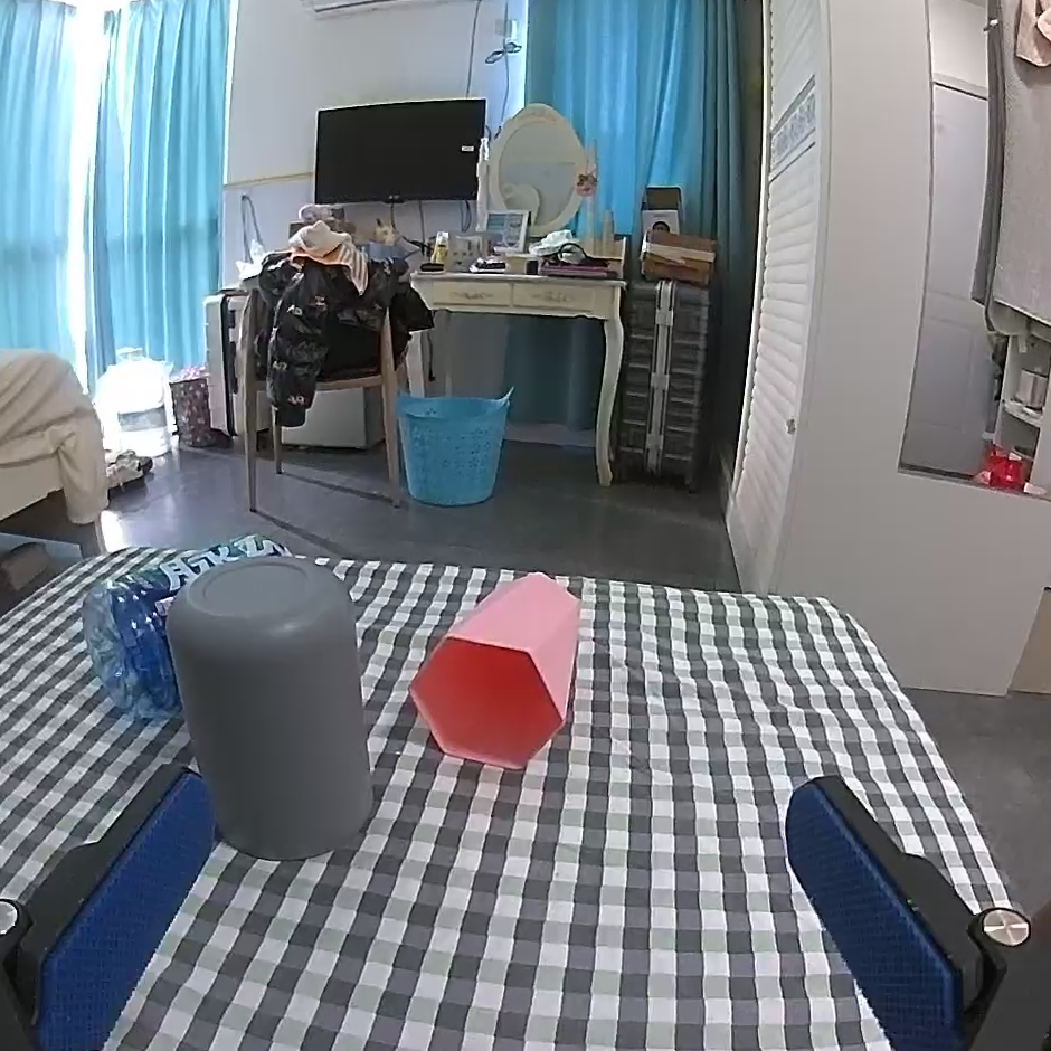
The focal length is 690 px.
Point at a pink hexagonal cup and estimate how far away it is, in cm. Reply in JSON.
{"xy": [493, 694], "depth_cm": 29.1}
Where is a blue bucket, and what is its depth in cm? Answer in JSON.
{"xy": [450, 437], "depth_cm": 202.3}
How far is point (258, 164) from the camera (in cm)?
260.5
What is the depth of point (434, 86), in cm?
229.1
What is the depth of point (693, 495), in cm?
230.8
